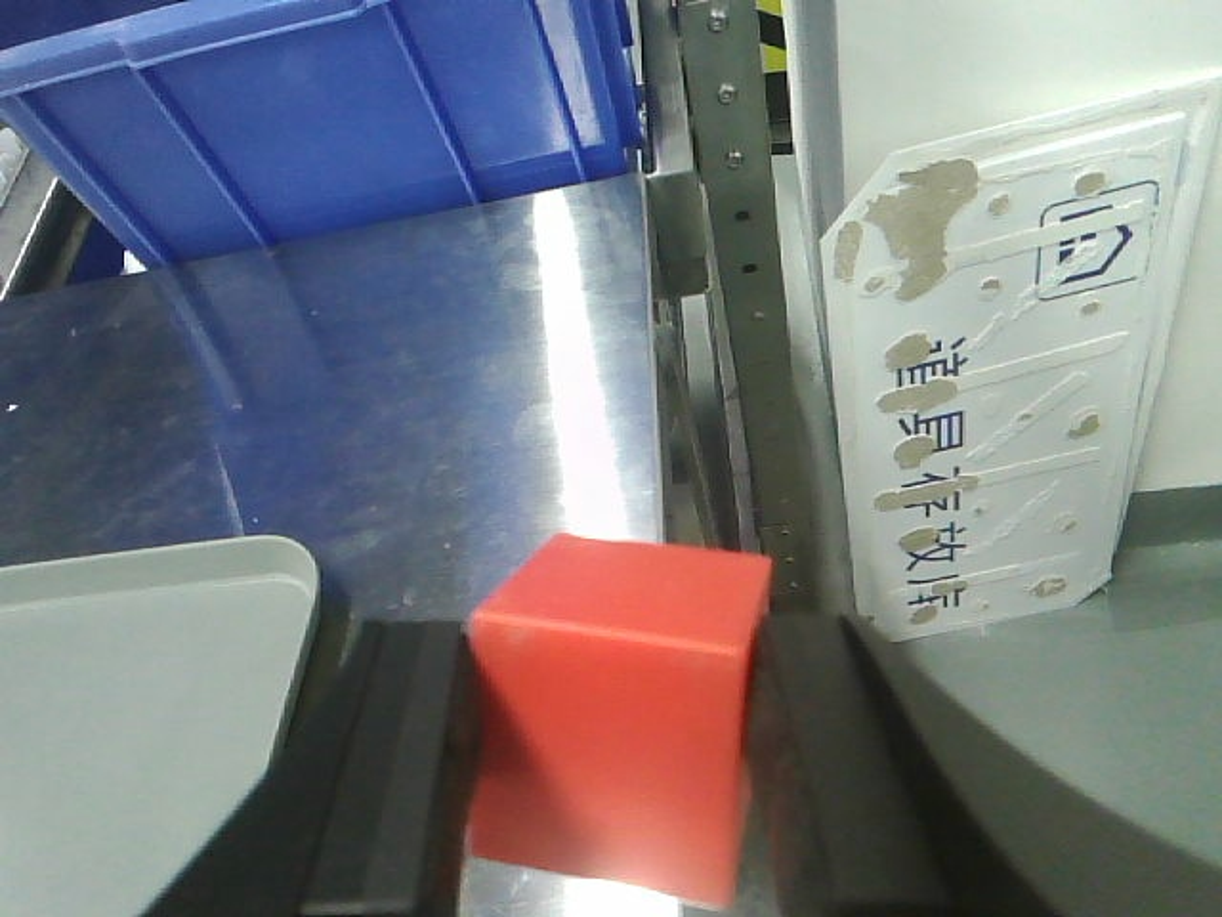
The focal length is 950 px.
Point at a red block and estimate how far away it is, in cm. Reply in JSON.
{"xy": [621, 709], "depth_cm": 11.2}
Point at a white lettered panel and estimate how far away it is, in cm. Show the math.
Location: (1012, 365)
Edge pixels: (834, 381), (1166, 347)
Apparent size = sqrt((1166 - 834)^2 + (381 - 347)^2) = 334 px
Actual size ≈ 30.6 cm
Depth = focal length * actual size / apparent size = 950 * 30.6 / 334 = 87.0 cm
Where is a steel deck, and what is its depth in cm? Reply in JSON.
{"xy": [384, 365], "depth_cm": 46.0}
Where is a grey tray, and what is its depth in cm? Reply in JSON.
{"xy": [134, 669], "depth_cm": 36.5}
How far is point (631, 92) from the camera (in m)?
0.542
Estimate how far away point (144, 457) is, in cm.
45.3
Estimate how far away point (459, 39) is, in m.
0.481
